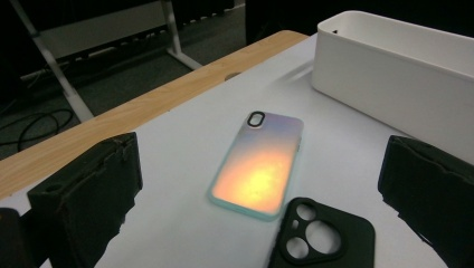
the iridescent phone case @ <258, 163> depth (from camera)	26.9 centimeters
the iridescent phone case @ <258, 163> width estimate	7.2 centimeters
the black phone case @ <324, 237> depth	20.7 centimeters
